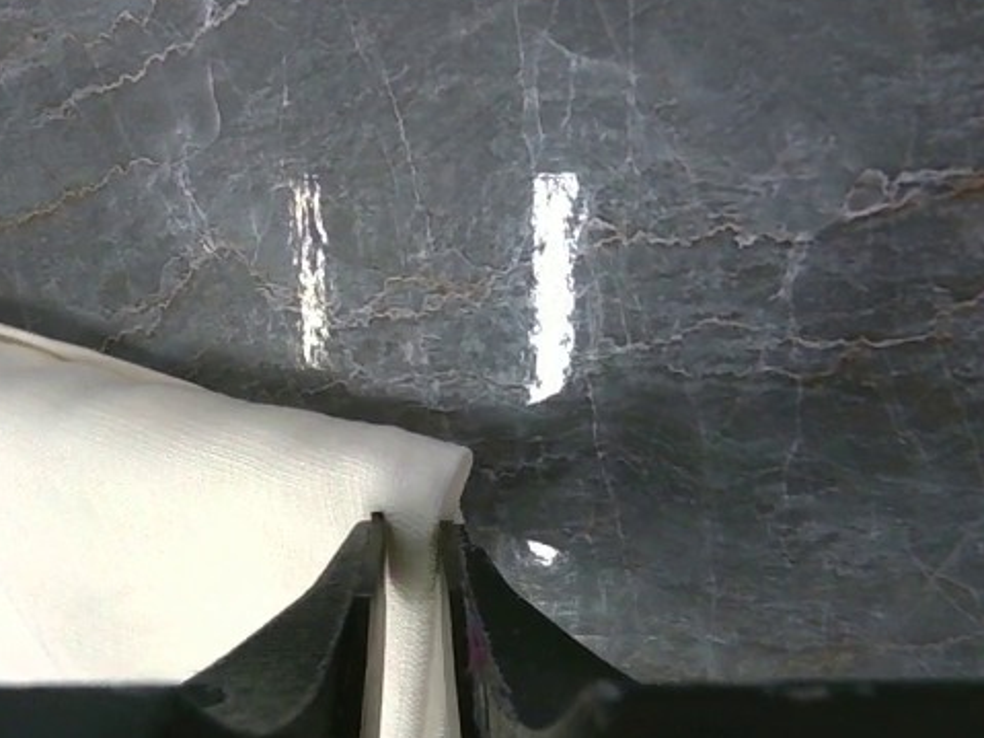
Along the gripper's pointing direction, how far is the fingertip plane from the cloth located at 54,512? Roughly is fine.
I'd say 4cm.

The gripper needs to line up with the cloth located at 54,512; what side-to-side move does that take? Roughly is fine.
It comes to 9cm to the left.

